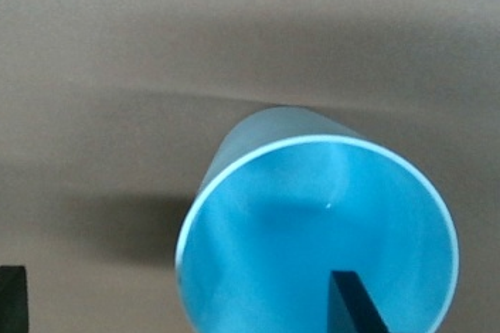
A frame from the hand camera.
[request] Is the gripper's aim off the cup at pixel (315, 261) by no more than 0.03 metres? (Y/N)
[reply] N
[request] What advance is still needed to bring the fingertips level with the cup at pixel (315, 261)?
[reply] 4.6 centimetres
